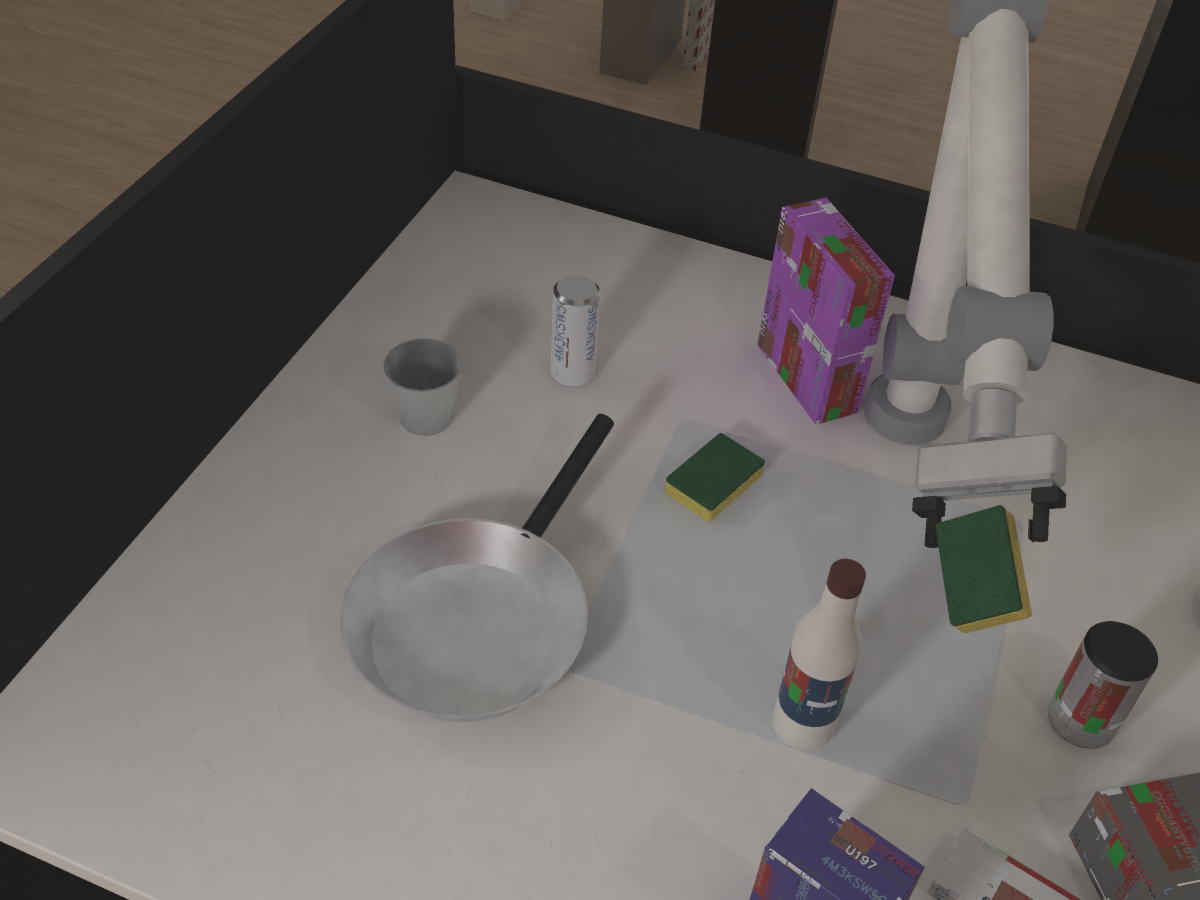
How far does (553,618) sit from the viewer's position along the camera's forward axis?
52.79 inches

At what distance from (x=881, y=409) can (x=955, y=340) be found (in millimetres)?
281

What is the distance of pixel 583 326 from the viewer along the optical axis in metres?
1.509

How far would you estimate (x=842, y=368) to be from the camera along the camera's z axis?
150.1 cm

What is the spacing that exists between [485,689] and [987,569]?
18.96 inches

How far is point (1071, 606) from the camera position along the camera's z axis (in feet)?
4.560

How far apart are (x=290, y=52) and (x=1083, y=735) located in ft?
3.472

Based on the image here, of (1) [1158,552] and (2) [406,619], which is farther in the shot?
(1) [1158,552]

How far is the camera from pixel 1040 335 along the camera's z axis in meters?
1.223

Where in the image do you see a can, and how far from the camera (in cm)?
[574,330], 151.1 cm

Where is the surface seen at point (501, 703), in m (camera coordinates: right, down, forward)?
(-0.094, 0.242, 1.269)

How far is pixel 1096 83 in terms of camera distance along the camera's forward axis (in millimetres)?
3659

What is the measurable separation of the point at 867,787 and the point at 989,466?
1.042ft

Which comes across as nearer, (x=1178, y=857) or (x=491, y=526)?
(x=1178, y=857)

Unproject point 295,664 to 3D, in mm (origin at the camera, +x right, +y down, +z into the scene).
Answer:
(-297, 209, 1292)

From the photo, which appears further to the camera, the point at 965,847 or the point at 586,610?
the point at 586,610

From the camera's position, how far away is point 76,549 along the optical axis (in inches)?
51.03

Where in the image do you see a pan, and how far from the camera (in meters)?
(471, 609), 1.343 meters

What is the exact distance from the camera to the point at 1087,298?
5.456 feet
